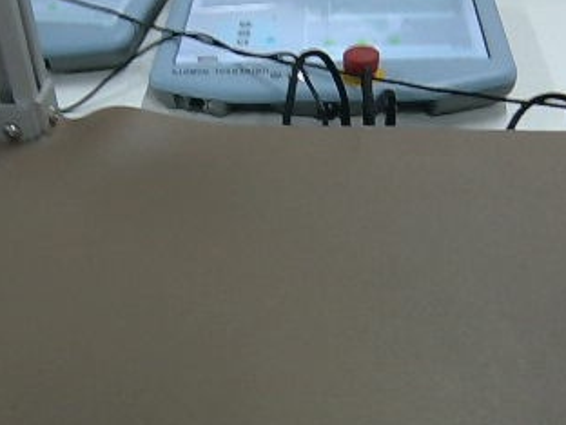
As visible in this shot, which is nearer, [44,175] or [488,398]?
[488,398]

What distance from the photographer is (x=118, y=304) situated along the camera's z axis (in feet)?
1.235

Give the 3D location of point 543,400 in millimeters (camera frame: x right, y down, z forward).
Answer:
(103, 74, 330)

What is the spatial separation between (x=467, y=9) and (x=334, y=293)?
46.8 centimetres

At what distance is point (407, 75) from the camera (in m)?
0.678

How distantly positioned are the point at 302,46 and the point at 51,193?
0.347 metres

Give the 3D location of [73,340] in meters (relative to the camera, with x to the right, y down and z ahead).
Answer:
(-0.091, 0.056, 0.359)

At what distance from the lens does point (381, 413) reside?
0.326m

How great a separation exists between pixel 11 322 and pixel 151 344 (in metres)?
0.066

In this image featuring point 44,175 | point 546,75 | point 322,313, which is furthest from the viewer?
point 546,75

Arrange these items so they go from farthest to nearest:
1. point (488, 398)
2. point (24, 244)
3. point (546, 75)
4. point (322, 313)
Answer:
1. point (546, 75)
2. point (24, 244)
3. point (322, 313)
4. point (488, 398)

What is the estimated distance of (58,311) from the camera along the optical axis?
1.227 ft

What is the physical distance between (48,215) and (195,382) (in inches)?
5.53

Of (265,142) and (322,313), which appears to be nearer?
(322,313)

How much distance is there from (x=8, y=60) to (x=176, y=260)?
14.8 centimetres

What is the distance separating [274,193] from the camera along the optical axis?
0.440 metres

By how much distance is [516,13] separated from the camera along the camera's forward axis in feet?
2.718

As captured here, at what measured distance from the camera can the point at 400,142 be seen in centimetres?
47.5

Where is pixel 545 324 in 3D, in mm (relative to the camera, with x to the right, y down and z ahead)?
(113, 48, 362)

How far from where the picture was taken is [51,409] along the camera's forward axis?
330 millimetres

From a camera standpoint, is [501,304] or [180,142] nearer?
[501,304]

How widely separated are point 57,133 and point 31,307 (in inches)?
5.59

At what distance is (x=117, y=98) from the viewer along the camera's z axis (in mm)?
709
